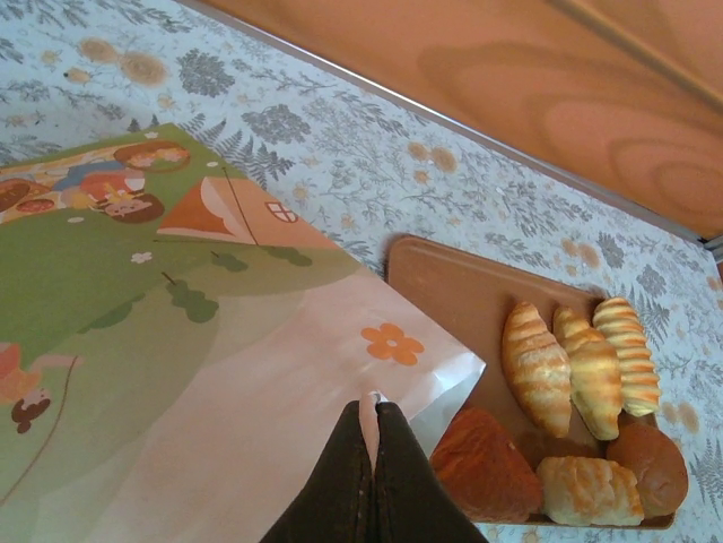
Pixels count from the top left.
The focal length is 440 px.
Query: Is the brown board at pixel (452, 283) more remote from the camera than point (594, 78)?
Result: No
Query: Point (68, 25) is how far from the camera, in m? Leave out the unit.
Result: 0.409
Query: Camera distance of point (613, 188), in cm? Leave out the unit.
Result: 75.3
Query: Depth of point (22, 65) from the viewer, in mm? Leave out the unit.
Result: 375
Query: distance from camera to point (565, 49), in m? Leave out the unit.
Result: 0.545
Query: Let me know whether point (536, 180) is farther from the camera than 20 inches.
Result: Yes
